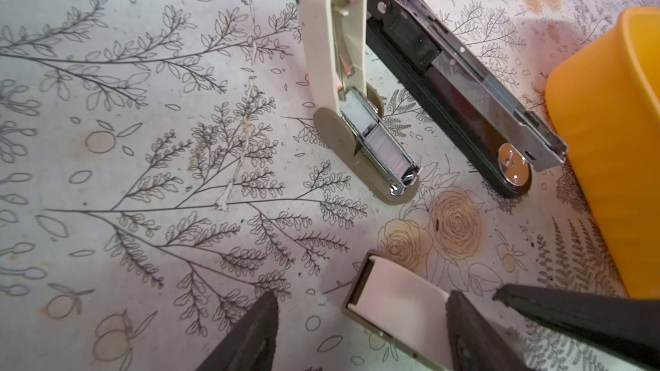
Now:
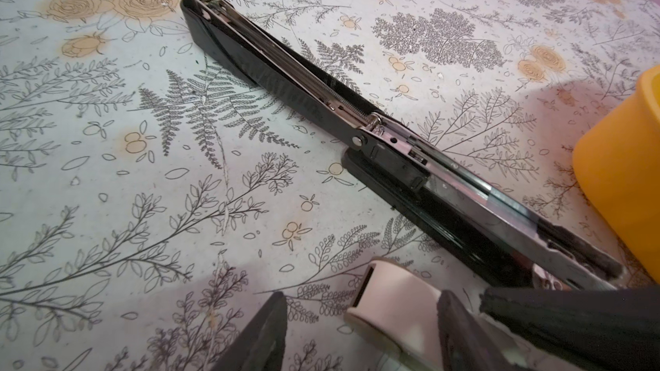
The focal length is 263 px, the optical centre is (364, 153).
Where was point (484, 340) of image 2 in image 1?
on the gripper
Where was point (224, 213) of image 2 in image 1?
[252, 45]
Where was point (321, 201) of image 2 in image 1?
hidden
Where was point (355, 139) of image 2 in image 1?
[381, 4]
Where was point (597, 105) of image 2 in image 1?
[576, 48]
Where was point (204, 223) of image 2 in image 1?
[233, 50]
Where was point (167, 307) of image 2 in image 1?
[206, 108]
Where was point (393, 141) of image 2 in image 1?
[414, 14]
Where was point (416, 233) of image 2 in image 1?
[416, 106]
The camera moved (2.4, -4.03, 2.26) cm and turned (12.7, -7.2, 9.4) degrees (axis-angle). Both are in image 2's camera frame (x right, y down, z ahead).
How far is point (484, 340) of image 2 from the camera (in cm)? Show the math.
In image 1: it moves with the camera, so can't triangulate
Depth by eye ≈ 6.9 cm
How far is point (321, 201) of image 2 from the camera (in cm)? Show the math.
In image 1: hidden, so can't triangulate
Depth by eye ≈ 14.6 cm
